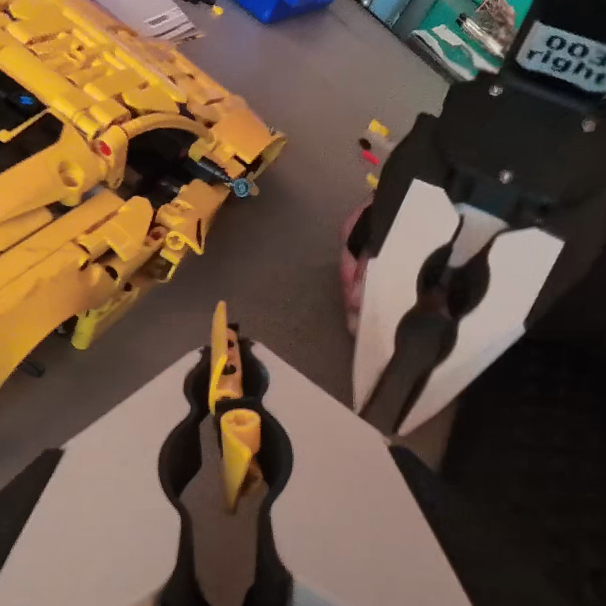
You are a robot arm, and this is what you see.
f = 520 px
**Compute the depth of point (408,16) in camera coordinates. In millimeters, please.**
About 889 mm

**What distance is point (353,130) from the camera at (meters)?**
About 0.483 m

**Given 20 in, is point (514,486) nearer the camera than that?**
Yes

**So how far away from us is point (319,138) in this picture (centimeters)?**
About 43.6 cm

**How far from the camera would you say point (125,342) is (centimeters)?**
About 20.5 cm

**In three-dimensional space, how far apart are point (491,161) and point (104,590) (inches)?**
About 8.9 in

